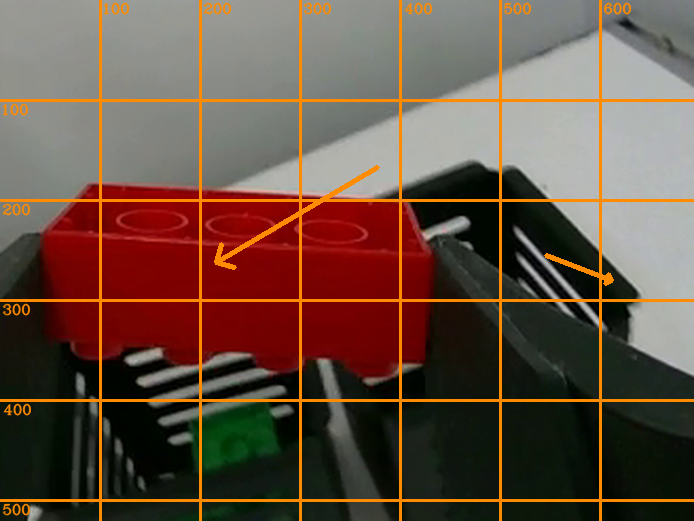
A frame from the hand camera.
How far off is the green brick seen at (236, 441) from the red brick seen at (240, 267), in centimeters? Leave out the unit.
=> 20
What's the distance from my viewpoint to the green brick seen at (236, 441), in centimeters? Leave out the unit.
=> 31
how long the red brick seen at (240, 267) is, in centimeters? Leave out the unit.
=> 6
